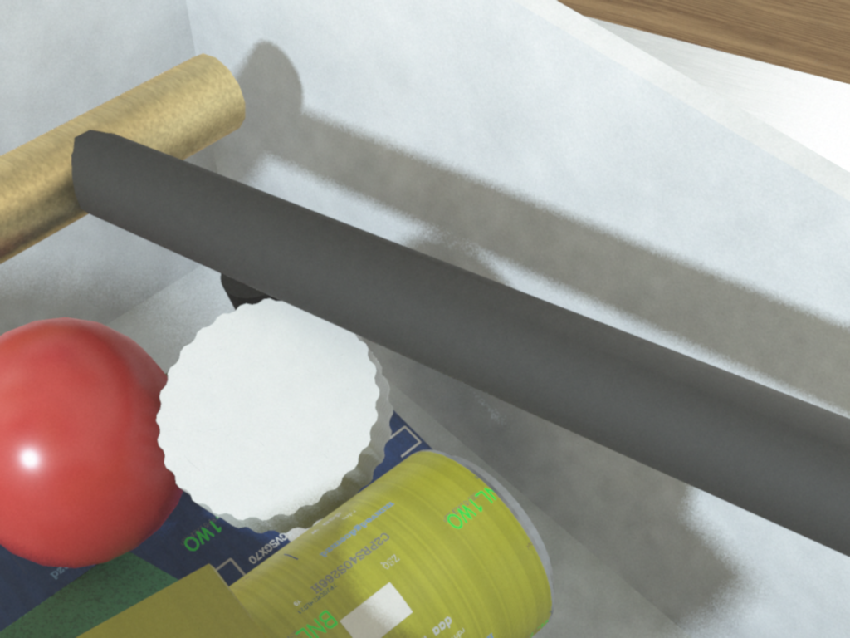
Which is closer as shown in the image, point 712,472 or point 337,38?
point 712,472

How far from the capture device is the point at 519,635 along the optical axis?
30.6 cm

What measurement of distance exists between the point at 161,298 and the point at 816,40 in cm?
131.7

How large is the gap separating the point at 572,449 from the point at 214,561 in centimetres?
12.9

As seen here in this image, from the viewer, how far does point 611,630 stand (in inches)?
18.24

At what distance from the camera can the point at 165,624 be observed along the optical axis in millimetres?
252

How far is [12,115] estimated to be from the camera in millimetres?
465

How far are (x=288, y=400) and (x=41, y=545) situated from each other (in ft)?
0.249

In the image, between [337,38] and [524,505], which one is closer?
[337,38]

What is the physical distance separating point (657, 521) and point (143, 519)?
175mm

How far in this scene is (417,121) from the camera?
1.358ft

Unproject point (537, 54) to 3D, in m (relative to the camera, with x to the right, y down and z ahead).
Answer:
(0.030, -0.070, 0.350)

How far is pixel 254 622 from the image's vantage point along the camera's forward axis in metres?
0.258

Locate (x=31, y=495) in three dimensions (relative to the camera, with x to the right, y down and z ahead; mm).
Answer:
(-100, 45, 334)

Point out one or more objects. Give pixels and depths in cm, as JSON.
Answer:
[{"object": "cap", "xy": [274, 417], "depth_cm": 33.6}]

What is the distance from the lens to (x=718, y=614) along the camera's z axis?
43.8 cm

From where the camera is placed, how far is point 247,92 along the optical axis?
494mm

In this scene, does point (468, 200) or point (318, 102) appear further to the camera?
point (318, 102)
